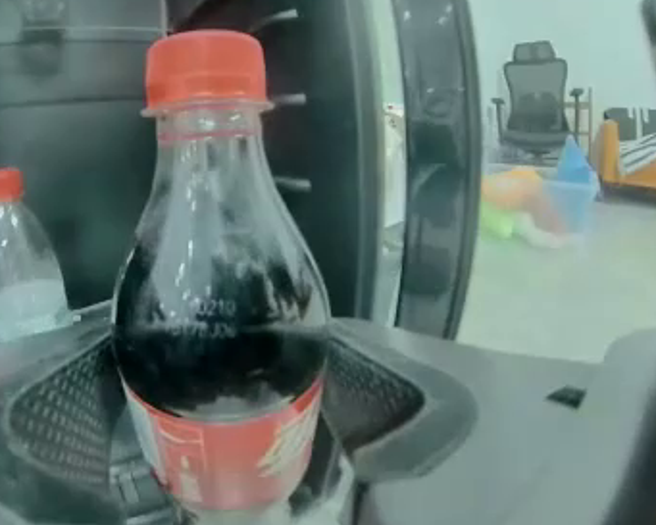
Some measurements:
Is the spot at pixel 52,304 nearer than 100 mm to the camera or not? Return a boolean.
false
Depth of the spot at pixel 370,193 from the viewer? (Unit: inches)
8.7 in
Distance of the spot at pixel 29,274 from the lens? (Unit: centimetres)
13.8 cm
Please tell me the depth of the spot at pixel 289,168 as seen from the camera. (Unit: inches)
9.7 in
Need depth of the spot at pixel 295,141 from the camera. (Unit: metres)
0.232 m
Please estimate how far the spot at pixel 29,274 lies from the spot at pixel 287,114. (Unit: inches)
9.6 in
